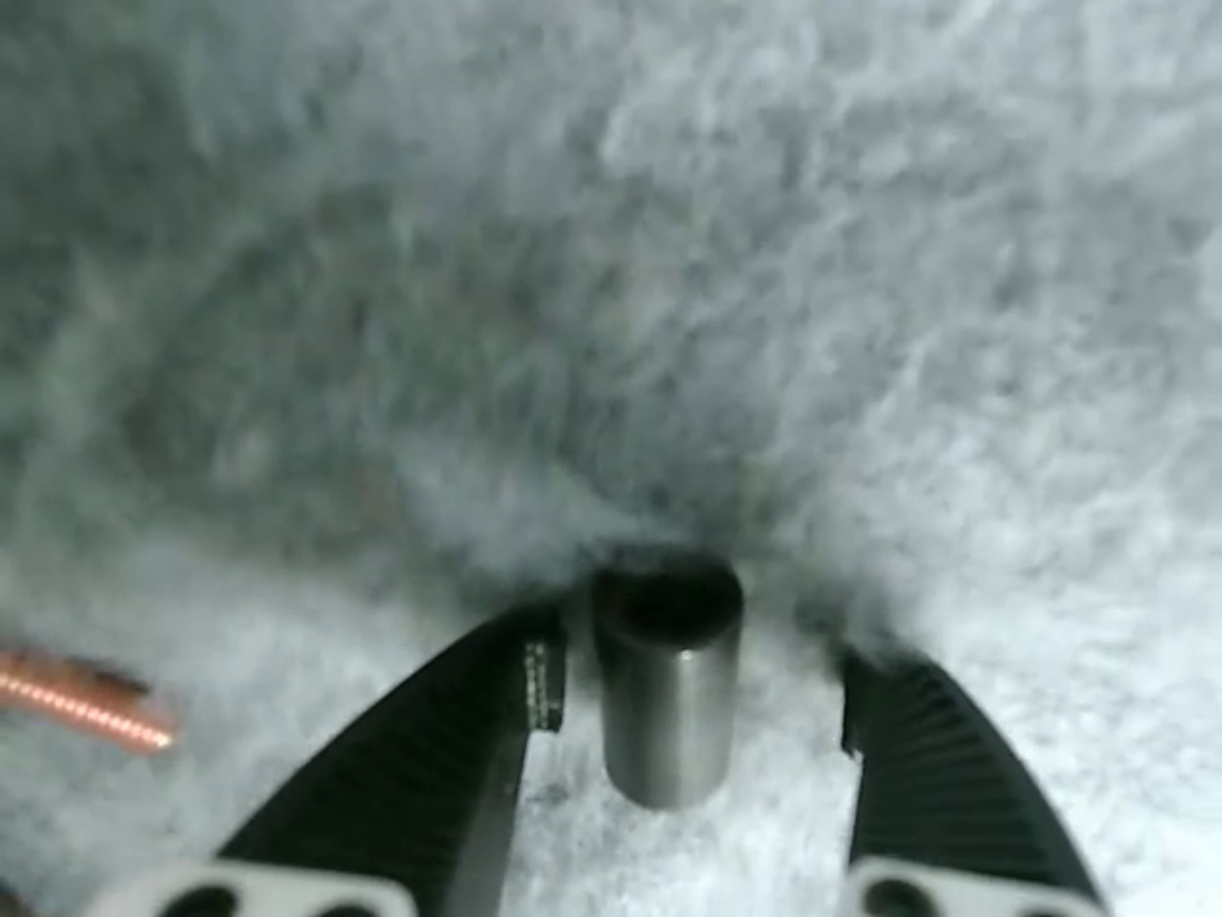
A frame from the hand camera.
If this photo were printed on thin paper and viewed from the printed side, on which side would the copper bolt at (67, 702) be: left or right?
left

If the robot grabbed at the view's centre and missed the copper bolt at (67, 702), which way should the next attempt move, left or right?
left

